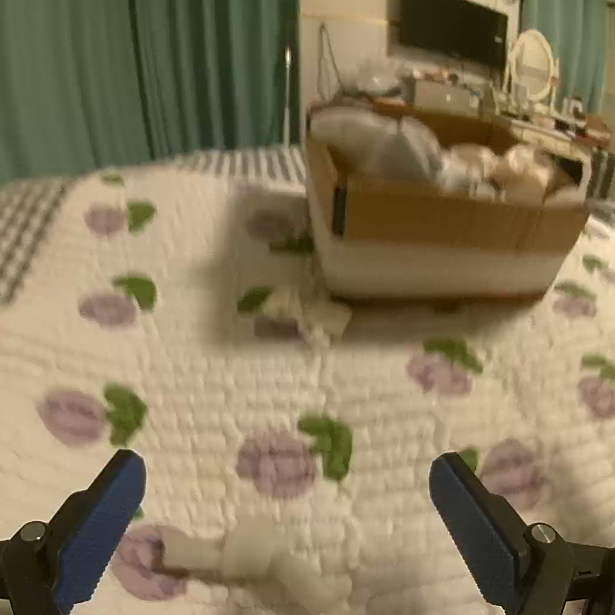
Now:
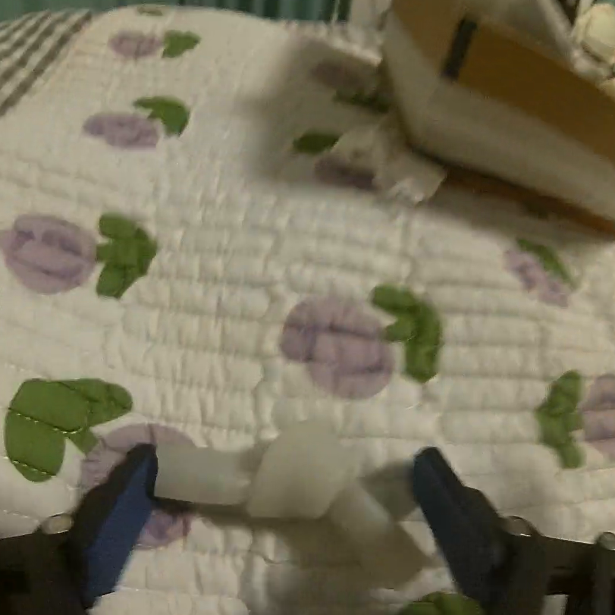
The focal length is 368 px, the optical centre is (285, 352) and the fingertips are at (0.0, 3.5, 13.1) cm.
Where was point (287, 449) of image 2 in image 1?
[241, 531]
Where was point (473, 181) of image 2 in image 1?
[382, 303]
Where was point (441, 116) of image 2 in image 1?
[339, 267]
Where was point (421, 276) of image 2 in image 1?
[335, 402]
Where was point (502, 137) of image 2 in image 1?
[392, 268]
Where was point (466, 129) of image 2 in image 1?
[360, 271]
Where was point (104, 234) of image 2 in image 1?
[109, 400]
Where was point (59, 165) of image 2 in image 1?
[67, 345]
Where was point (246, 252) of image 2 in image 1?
[207, 406]
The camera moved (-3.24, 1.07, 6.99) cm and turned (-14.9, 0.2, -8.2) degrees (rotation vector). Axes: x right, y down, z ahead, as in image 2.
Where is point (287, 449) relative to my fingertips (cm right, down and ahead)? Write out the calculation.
Same point in image 1: (241, 531)
Lens distortion: too large to triangulate
Depth by eye ≈ 10.3 cm
Right of the camera = (x - centre x) · depth / focal length = (287 - 285) · 10.3 / 368 = 0.1 cm
Down from the camera = (y - centre y) · depth / focal length = (449 - 352) · 10.3 / 368 = 2.7 cm
From the fingertips = (right, down, depth) - fingertips = (0.1, 2.7, 10.3) - (0.0, 3.5, 13.1) = (0.1, -0.8, -2.8) cm
If I closed now, would that point be between the fingertips? maybe
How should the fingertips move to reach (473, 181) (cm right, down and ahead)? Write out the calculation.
Same point in image 1: (382, 303)
Lens distortion: too large to triangulate
Depth by eye ≈ 18.4 cm
Right of the camera ≈ 11.4 cm
Down from the camera ≈ -10.4 cm
From the fingertips = (right, down, depth) - fingertips = (11.4, -10.4, 18.4) - (0.0, 3.5, 13.1) = (11.4, -13.9, 5.3) cm
If I closed now, would that point be between the fingertips? no
